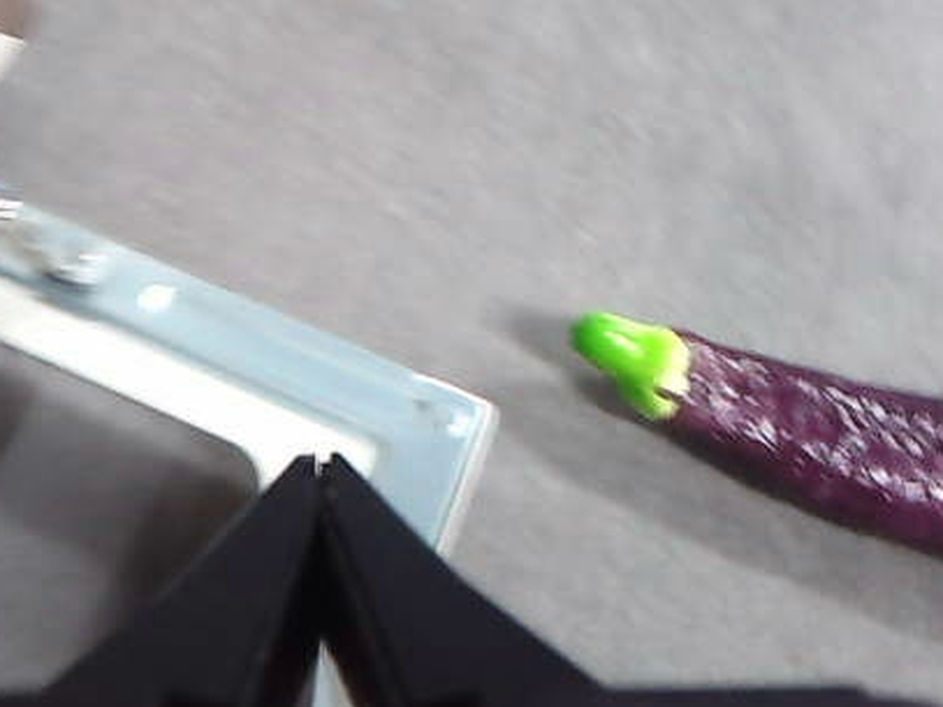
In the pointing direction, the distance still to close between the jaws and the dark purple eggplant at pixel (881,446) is 14 cm.
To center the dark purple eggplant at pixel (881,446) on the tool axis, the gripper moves 14 cm right and 7 cm down.
